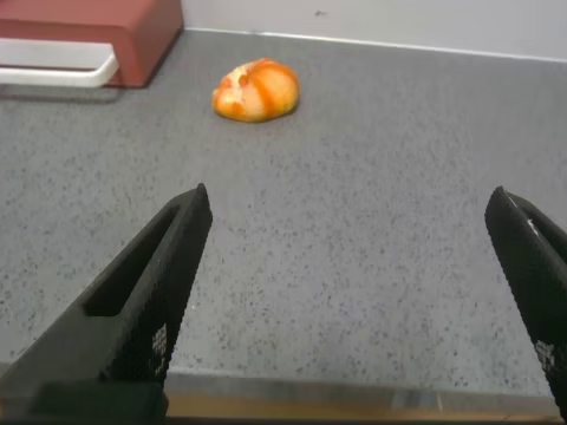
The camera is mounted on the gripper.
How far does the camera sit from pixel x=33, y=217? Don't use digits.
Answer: Thirty-six centimetres
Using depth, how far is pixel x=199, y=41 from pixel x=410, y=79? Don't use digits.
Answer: Thirty-three centimetres
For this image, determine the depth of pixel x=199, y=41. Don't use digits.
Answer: Sixty-two centimetres
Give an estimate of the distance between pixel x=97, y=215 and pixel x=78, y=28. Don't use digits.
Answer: Twenty-five centimetres
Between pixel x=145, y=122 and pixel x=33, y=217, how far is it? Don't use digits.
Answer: Sixteen centimetres
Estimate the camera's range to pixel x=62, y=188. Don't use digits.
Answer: Thirty-eight centimetres
